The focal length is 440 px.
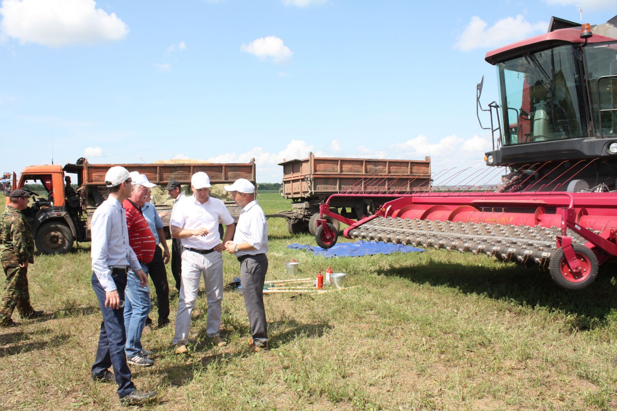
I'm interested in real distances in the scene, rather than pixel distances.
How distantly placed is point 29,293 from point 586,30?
9.14 m

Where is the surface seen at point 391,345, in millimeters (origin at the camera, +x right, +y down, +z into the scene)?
(829, 1392, 4418)

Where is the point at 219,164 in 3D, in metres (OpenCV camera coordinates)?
(-2.64, -1.20, 13.14)

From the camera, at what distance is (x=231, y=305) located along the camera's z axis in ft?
19.6

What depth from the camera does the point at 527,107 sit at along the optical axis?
714 cm

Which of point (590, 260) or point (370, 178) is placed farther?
point (370, 178)

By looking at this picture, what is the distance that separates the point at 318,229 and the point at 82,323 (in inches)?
144

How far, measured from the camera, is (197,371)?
12.9 ft

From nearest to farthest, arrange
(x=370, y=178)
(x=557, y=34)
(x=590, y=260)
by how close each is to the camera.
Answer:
(x=590, y=260) < (x=557, y=34) < (x=370, y=178)

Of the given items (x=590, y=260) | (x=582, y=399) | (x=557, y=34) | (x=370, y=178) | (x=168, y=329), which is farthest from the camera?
(x=370, y=178)

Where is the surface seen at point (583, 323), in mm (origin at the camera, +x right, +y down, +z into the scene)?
(2923, 1259, 4723)

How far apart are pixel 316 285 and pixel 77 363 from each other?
3.66 metres

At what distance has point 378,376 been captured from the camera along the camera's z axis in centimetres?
370

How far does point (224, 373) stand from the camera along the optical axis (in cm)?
389

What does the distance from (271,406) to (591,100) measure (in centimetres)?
605

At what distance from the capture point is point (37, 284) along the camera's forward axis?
7895mm

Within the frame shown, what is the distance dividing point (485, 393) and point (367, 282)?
369 cm

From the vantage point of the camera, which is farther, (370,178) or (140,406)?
(370,178)

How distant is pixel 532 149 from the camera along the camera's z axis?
6.96 m

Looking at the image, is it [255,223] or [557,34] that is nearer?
[255,223]

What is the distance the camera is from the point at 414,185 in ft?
48.9

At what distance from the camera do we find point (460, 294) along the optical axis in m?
6.08

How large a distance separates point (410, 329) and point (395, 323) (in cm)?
26
